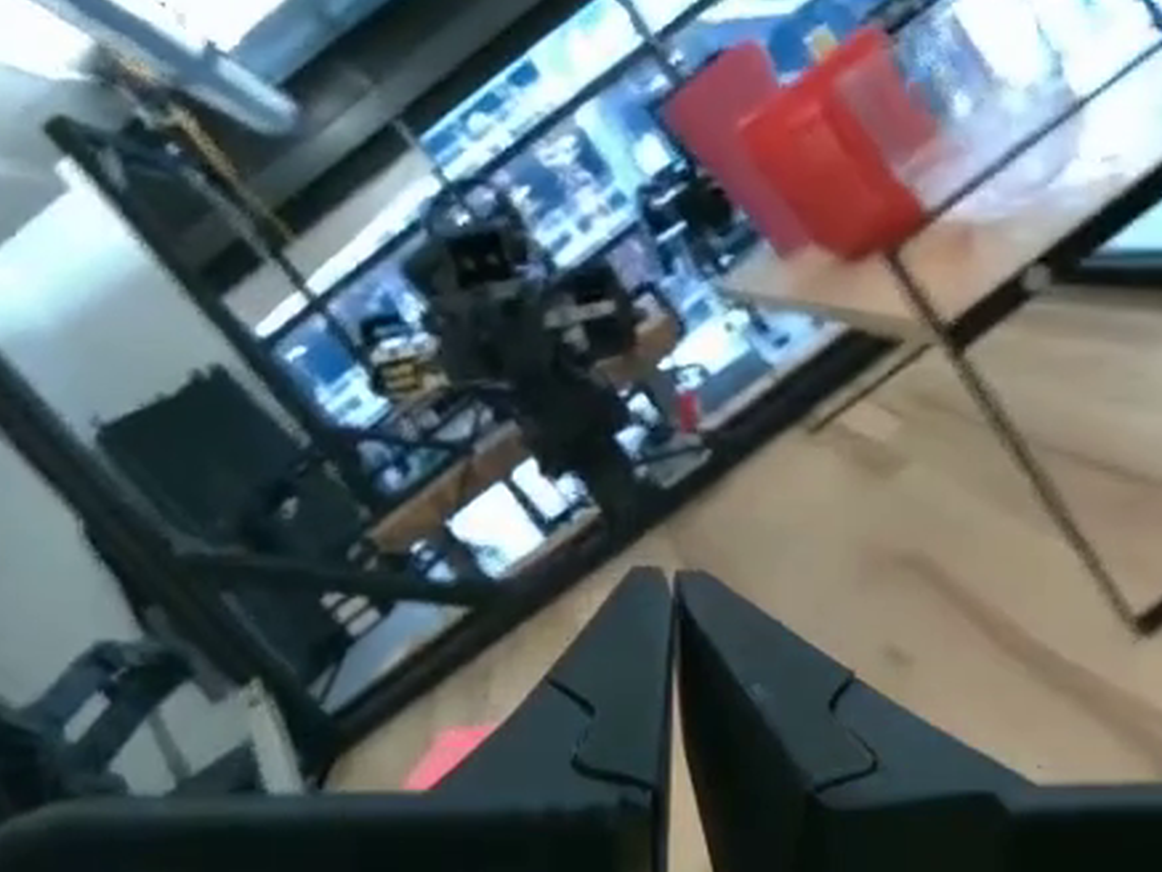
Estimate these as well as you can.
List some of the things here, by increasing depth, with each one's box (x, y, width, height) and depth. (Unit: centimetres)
1. red plastic container: [739, 29, 197, 232], 41.5 cm
2. pink object: [659, 43, 149, 212], 55.8 cm

